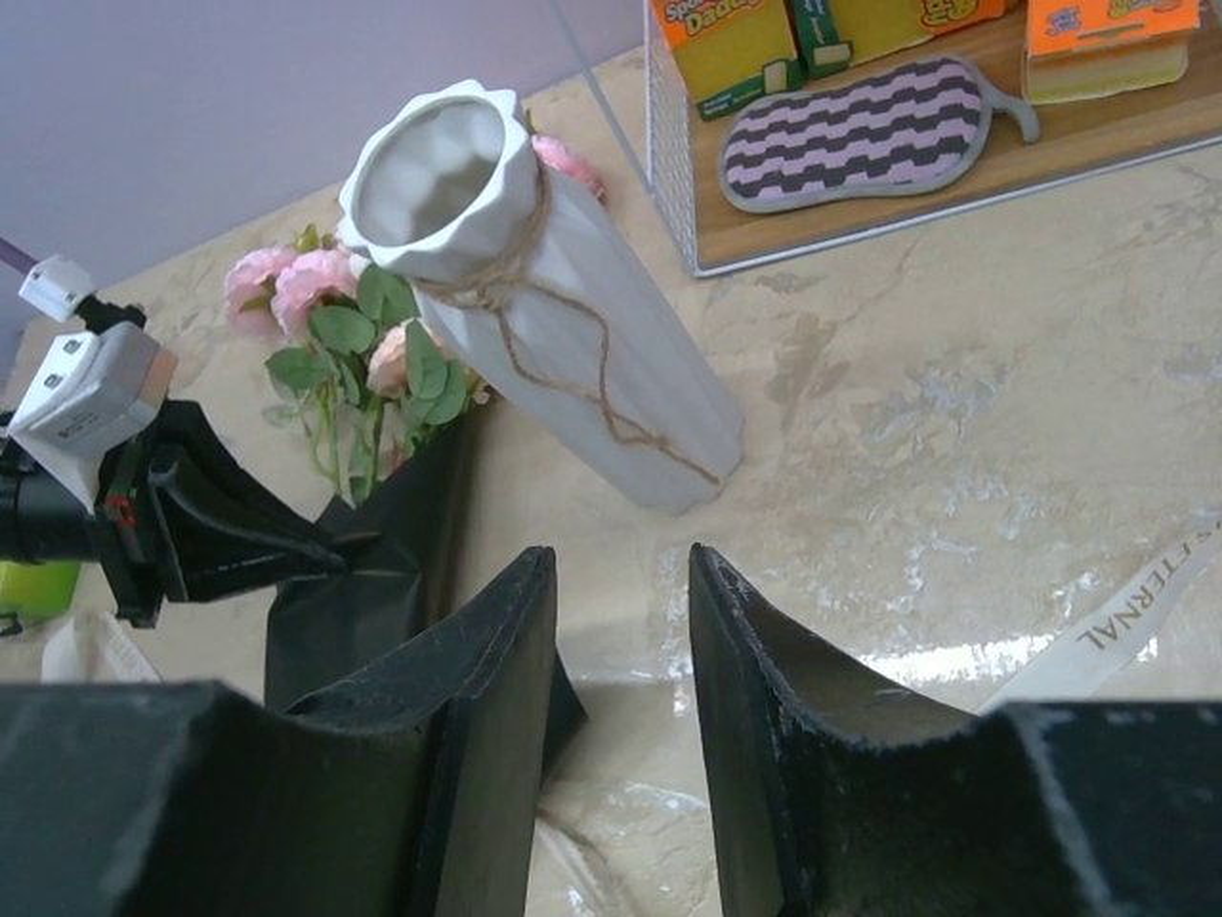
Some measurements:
Input: To grasp the vase @ [443, 190], what opening width is needed? No need to be exact. Spell it out.
Output: seventy-three millimetres
Input: What's the camera's distance to the beige ribbon @ [485, 291]? No need to be exact. Spell it out.
Output: two hundred forty-five millimetres
